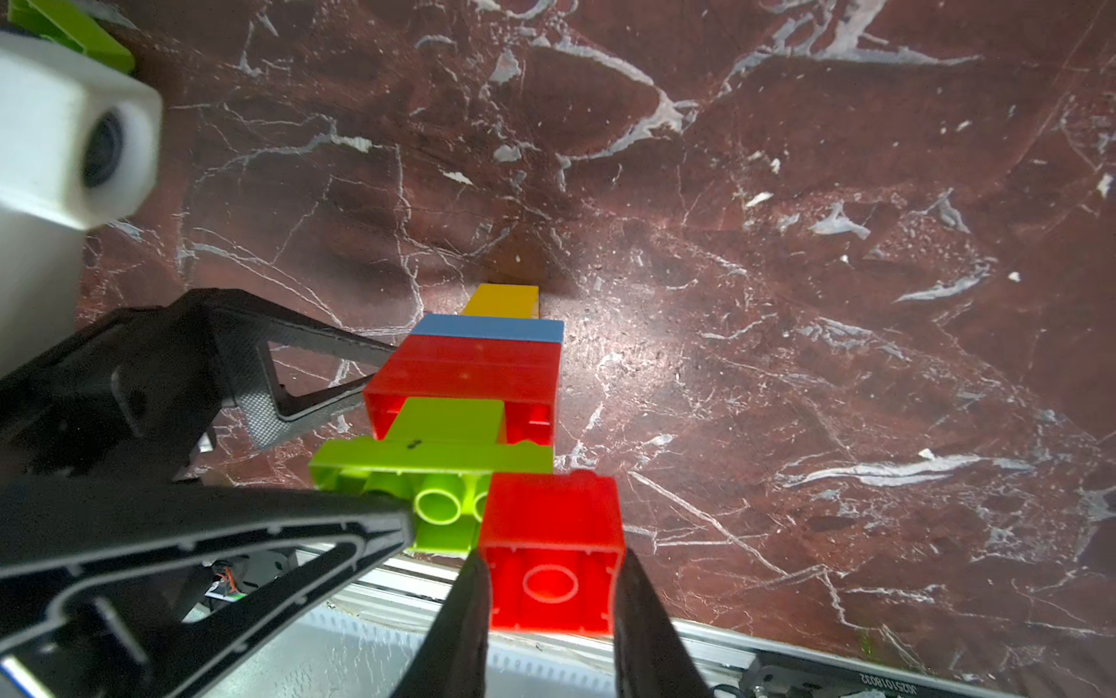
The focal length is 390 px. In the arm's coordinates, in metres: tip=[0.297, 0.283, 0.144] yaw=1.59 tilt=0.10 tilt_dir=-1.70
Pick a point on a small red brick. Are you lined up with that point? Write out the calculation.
Small red brick: pixel (553, 525)
Going straight down, the gripper lands at: (552, 565)
Offset right in the picture ≈ 0.000 m
Offset up in the picture ≈ 0.013 m
Picture right, in the arm's axes = (cos(yaw), sin(yaw)) = (cos(1.59), sin(1.59)) = (-0.019, 1.000)
Picture up, in the arm's axes = (-sin(yaw), cos(yaw)) = (-1.000, -0.019)
Move = offset right × picture right + offset up × picture up = 0.000 × (-0.019, 1.000) + 0.013 × (-1.000, -0.019) = (-0.013, 0.000) m
Goal = tip + move = (0.297, 0.283) + (-0.013, 0.000) = (0.284, 0.283) m
Distance to move = √((-0.013)² + 0.000²) = 0.013 m
Lined up (within 0.02 m)? 0.013 < 0.02, so yes
